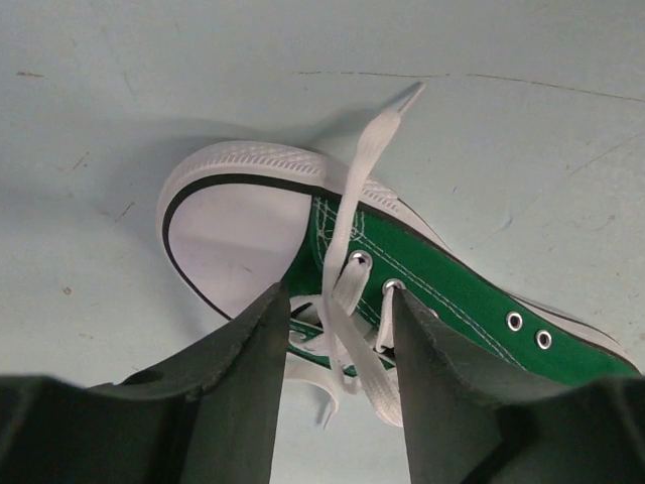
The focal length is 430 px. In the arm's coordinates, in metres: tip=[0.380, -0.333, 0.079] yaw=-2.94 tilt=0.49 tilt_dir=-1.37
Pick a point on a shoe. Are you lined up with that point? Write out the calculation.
Shoe: at (273, 216)
Going straight down, the gripper lands at: (337, 276)
Offset right in the picture ≈ -0.024 m
Offset up in the picture ≈ 0.019 m
Picture right, in the arm's axes = (cos(yaw), sin(yaw)) = (cos(-2.94), sin(-2.94)) = (-0.980, -0.200)
Picture up, in the arm's axes = (-sin(yaw), cos(yaw)) = (0.200, -0.980)
Move = offset right × picture right + offset up × picture up = -0.024 × (-0.980, -0.200) + 0.019 × (0.200, -0.980) = (0.027, -0.014) m
New position = tip + move = (0.380, -0.333) + (0.027, -0.014) = (0.407, -0.347) m
Length of the move = √(0.027² + (-0.014)²) = 0.030 m
Lined up (within 0.02 m)? 0.030 ≥ 0.02, so no
